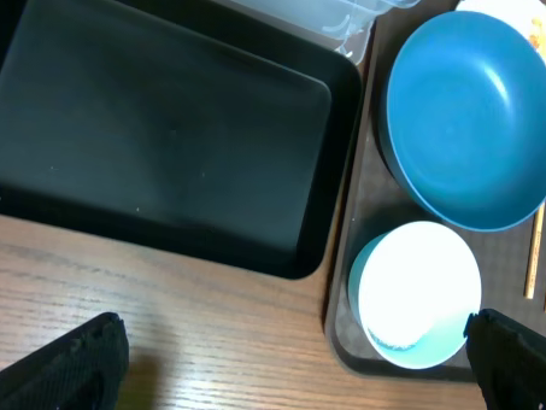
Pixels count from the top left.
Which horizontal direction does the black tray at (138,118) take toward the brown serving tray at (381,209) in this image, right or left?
right
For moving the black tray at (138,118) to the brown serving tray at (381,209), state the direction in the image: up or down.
down
